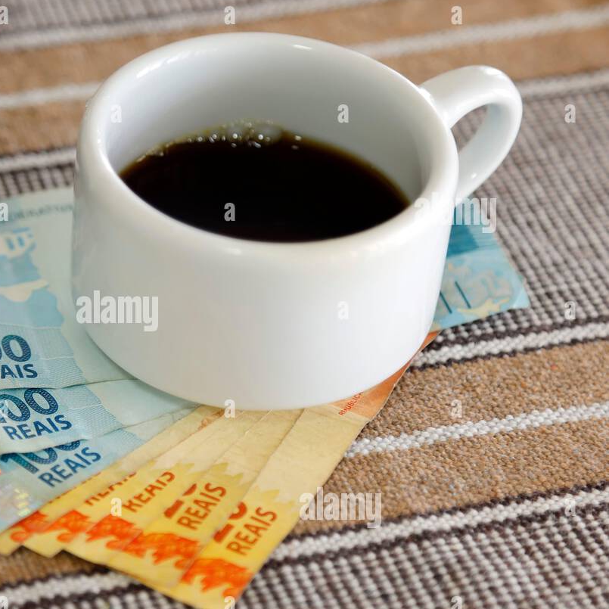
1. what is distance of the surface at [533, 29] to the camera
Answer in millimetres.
469 millimetres.
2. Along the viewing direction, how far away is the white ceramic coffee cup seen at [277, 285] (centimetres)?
31.9 centimetres.
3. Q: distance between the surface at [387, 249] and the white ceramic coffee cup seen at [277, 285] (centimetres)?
2.3 centimetres.
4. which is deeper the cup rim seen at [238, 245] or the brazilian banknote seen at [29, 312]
The brazilian banknote.
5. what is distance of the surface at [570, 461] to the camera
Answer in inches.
13.6 inches.
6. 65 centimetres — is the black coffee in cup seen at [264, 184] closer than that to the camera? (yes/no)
Yes.
